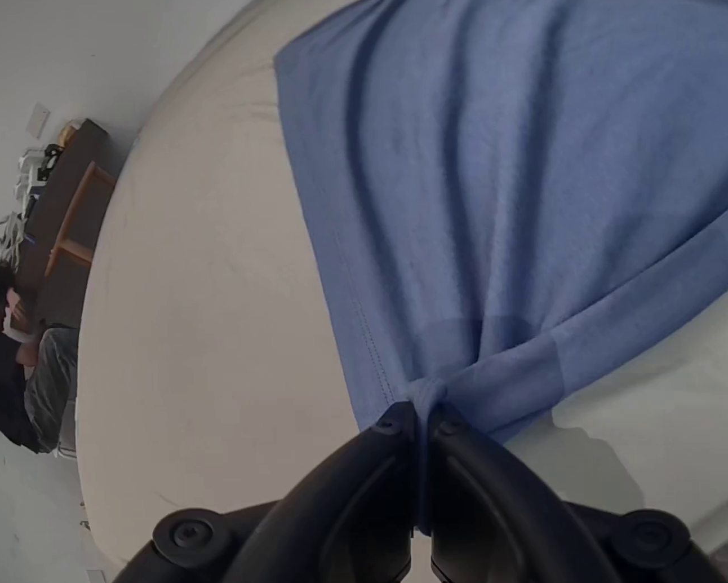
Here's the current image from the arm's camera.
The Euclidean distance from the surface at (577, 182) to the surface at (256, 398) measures 21.2 cm.
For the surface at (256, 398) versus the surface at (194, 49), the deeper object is the surface at (194, 49).
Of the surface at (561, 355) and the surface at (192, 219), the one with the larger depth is the surface at (192, 219).
